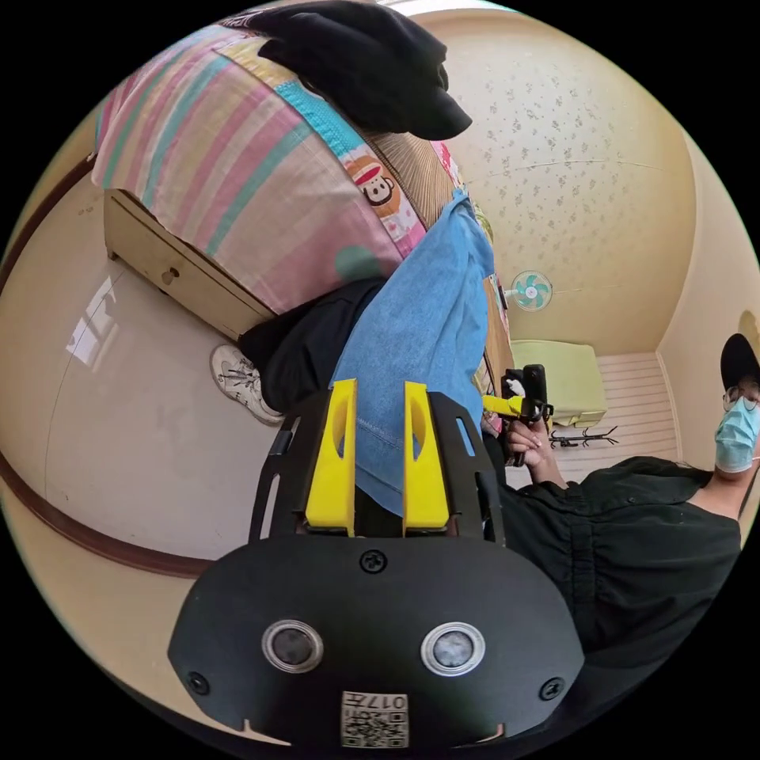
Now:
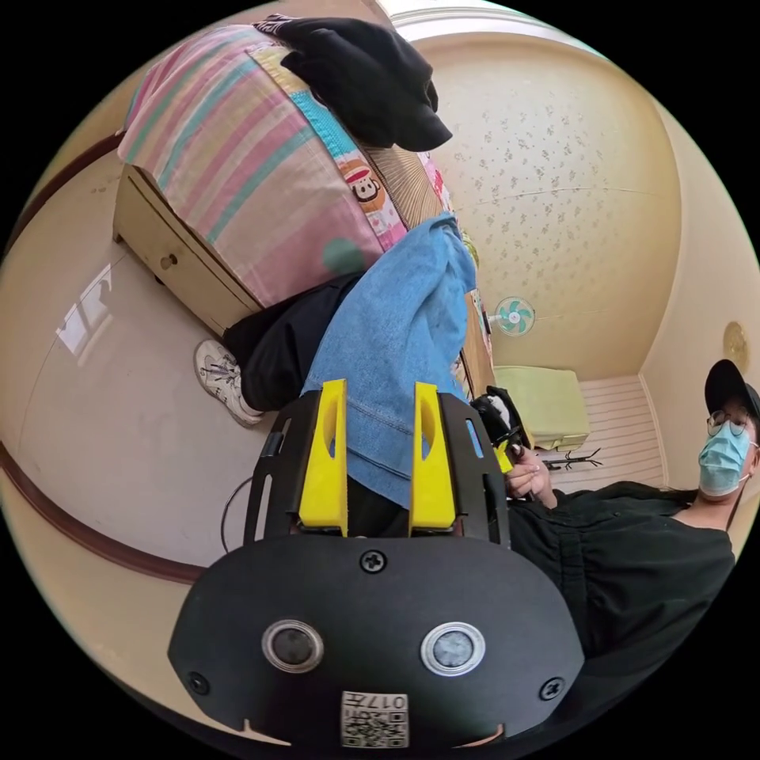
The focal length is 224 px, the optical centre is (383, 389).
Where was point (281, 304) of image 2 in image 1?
[295, 311]
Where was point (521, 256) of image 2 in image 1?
[536, 229]
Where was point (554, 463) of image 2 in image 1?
[571, 440]
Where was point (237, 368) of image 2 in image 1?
[255, 372]
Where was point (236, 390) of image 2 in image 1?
[256, 393]
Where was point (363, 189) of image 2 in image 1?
[376, 191]
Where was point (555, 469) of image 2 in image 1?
[572, 446]
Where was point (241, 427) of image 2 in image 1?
[265, 426]
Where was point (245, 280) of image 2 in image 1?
[254, 290]
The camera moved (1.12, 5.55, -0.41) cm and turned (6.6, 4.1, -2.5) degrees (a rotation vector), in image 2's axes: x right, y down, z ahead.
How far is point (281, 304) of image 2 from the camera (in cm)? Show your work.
In image 1: (295, 311)
Lens distortion: too large to triangulate
Estimated depth ≈ 37.8 cm
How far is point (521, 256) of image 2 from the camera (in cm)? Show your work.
In image 1: (536, 229)
Lens distortion: too large to triangulate
Estimated depth ≈ 156.1 cm
